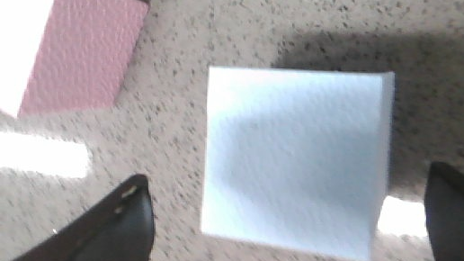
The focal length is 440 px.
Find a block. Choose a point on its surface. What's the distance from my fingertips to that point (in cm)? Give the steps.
Where the fingertips would meet: at (296, 203), depth ≈ 11.7 cm
Block: at (298, 140), depth ≈ 14.3 cm
Forward = object depth - fingertip depth = 14.3 - 11.7 = 2.6 cm
Right of the fingertips ≈ 0.2 cm
Down from the fingertips ≈ -1.3 cm
Distance = √(forward² + right² + down²) = √(2.6² + 0.2² + (-1.3)²) = 2.9 cm
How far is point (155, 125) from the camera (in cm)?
23.2
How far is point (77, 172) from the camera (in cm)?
24.7
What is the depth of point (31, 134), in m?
0.257
